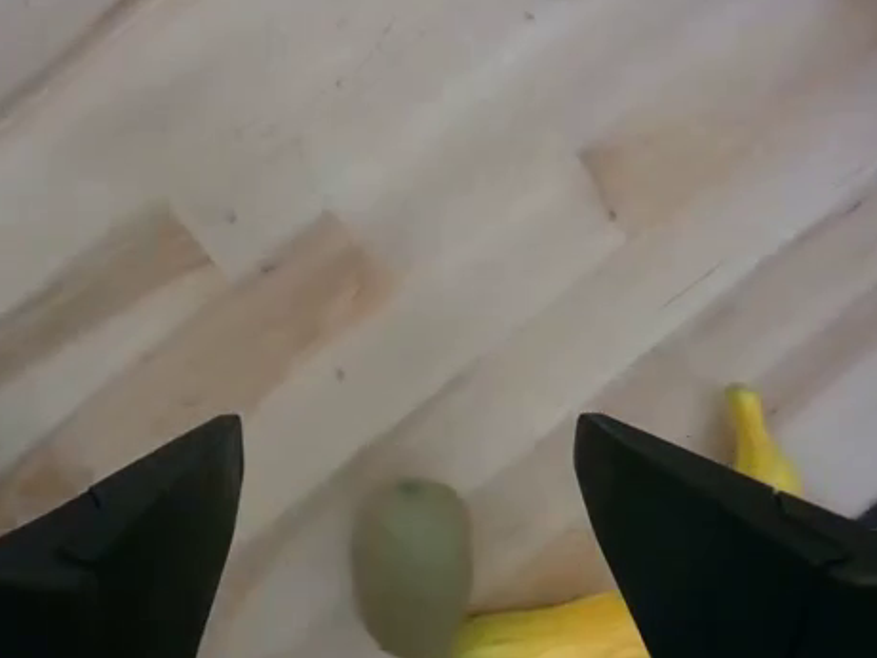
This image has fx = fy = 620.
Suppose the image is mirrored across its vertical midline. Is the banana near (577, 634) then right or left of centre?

left

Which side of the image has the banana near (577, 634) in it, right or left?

right

